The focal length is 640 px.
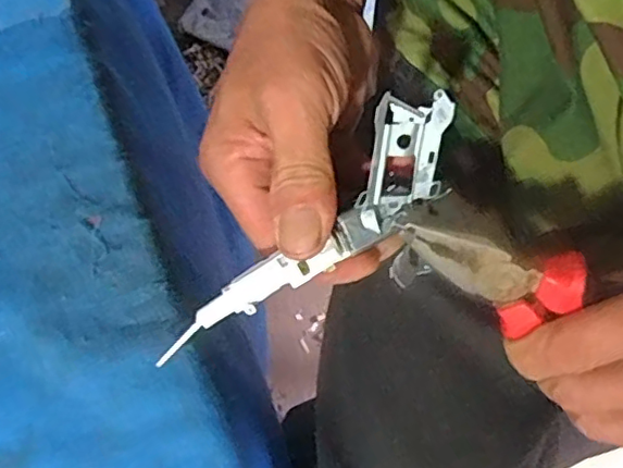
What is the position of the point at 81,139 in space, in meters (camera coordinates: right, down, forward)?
(-0.118, -0.048, 0.328)

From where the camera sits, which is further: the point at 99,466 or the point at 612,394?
the point at 99,466

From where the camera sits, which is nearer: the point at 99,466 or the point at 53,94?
the point at 99,466

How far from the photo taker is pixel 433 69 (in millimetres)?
367

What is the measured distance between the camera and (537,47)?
32.3cm

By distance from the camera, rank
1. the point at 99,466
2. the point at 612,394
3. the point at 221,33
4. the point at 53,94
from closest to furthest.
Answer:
the point at 612,394
the point at 99,466
the point at 53,94
the point at 221,33

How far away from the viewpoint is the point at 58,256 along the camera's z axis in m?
0.313

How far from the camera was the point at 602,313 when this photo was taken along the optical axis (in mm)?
237

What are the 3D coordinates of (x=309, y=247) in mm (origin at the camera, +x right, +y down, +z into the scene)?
(-1, 5, 244)

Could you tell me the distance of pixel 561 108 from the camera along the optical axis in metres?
0.306

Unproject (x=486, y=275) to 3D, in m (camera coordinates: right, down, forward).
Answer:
(0.070, 0.017, 0.254)

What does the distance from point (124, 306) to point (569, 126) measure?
9.09 inches

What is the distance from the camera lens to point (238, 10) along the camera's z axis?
1001 mm

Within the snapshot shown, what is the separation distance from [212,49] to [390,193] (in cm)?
82.2

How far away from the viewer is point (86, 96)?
33.4cm

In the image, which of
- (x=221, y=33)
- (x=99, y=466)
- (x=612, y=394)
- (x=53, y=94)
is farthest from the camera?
(x=221, y=33)

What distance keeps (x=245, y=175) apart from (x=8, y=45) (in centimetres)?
17.1

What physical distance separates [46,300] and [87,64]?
12.5cm

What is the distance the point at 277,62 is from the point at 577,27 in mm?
163

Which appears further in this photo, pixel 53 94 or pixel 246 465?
pixel 53 94

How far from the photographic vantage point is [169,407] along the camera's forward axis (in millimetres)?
299

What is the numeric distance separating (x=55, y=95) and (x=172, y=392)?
0.165 metres

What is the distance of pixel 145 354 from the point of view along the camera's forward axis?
302 mm
